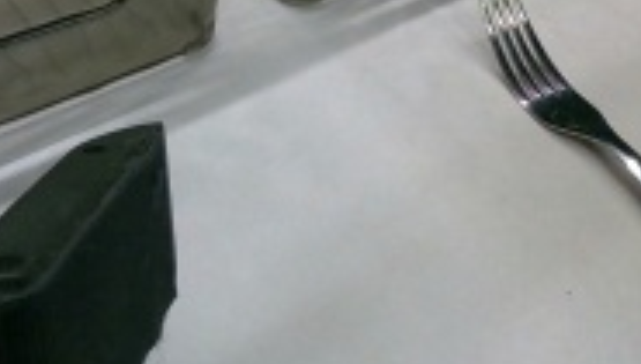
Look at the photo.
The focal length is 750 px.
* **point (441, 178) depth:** 23.3 cm
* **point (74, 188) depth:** 8.4 cm
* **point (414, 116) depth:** 24.7 cm
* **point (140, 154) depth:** 9.2 cm
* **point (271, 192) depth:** 21.8 cm
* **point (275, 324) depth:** 19.4 cm
